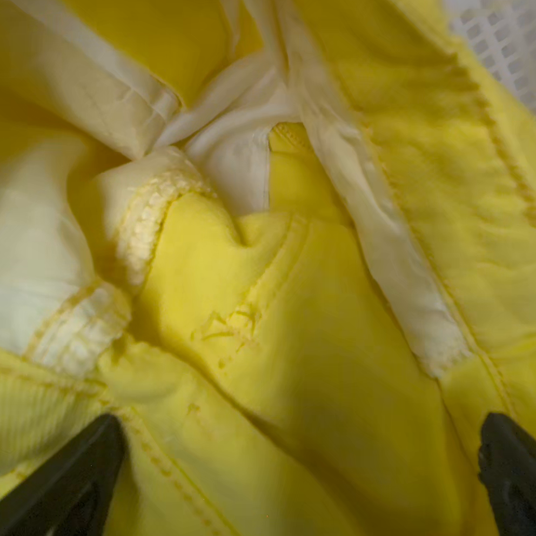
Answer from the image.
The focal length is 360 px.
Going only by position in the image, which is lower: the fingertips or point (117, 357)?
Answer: The fingertips
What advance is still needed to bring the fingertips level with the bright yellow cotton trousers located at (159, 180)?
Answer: 49mm
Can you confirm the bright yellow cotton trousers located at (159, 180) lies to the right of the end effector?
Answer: No
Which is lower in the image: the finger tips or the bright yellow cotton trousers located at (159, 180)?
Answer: The finger tips
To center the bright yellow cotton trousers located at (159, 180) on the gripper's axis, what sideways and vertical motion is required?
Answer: Left by 44mm, up by 50mm
